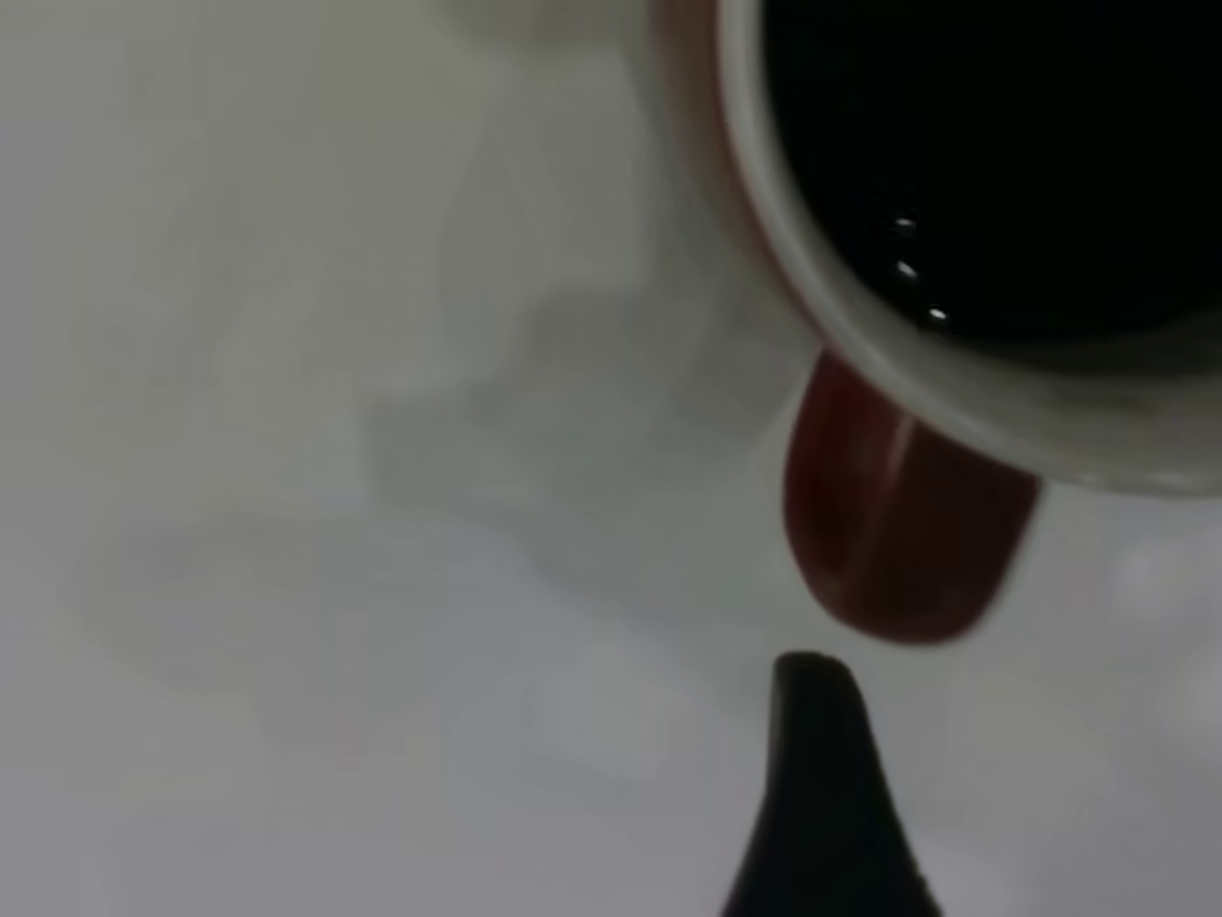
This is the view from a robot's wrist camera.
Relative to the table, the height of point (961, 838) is 0.0 cm.
